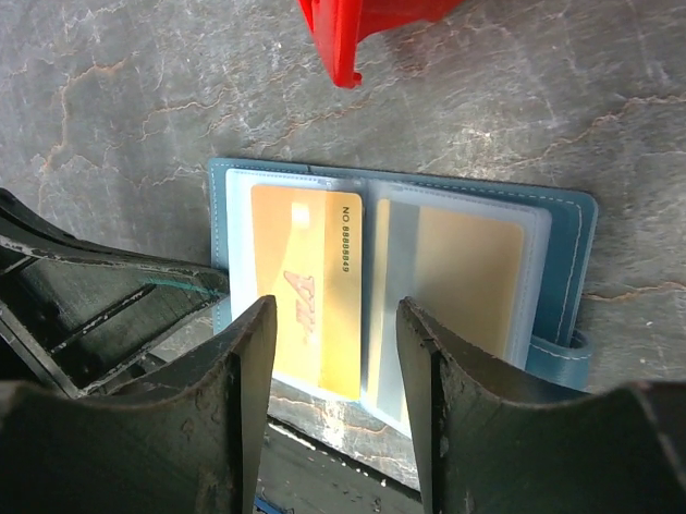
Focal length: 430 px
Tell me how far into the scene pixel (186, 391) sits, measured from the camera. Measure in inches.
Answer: Around 2.9 in.
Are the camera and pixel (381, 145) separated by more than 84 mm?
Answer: Yes.
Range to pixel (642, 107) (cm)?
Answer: Around 11.0 cm.
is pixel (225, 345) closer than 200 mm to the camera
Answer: Yes.
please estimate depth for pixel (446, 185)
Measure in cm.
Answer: Around 14.5 cm.
